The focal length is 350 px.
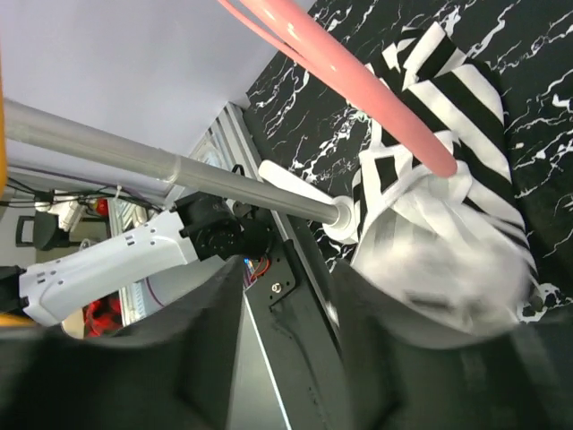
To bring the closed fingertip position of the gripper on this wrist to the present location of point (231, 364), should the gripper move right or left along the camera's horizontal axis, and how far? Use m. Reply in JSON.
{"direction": "left", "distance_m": 0.018}

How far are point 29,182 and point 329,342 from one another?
624mm

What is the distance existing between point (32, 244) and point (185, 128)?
171.1 centimetres

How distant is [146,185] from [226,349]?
2.496 ft

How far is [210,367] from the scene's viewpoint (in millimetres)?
90

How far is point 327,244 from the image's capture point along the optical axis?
0.480 m

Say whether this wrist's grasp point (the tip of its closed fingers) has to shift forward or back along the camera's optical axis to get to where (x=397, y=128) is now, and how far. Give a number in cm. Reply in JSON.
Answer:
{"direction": "back", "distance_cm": 2.4}

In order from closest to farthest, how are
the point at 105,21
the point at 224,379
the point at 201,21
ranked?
the point at 224,379
the point at 105,21
the point at 201,21

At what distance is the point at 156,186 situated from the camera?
0.810m

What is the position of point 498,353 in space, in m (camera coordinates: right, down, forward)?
(0.021, 0.013, 0.035)

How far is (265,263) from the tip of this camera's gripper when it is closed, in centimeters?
39.7

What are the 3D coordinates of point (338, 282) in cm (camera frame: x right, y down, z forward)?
(1.8, 2.3, 12.7)

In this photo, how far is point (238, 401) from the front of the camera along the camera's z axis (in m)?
0.551

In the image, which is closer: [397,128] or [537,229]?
[397,128]

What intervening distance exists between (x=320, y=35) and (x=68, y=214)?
1.398m

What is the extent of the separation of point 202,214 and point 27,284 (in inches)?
8.28

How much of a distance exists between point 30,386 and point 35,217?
2389mm

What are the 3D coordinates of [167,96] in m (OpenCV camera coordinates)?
(-0.227, -0.228, 0.649)

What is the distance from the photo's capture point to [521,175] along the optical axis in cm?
33.2

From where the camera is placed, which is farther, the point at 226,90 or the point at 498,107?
the point at 226,90

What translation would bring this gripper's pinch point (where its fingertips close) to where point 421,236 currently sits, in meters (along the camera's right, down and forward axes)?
(0.122, -0.004, 0.172)

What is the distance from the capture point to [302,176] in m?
0.532

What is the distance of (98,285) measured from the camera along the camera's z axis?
418mm

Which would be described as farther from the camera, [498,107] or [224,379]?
[498,107]

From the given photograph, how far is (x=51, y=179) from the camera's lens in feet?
2.217

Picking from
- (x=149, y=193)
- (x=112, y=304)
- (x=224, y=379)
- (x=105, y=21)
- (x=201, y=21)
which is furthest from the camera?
(x=112, y=304)

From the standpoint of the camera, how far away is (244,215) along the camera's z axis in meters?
0.584
